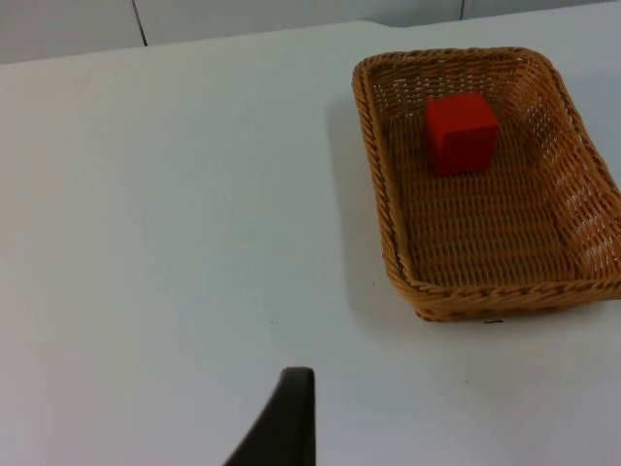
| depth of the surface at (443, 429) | 16 inches. |
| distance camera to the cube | 19 inches. |
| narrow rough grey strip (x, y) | Narrow rough grey strip not visible. |
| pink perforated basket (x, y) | Not visible. |
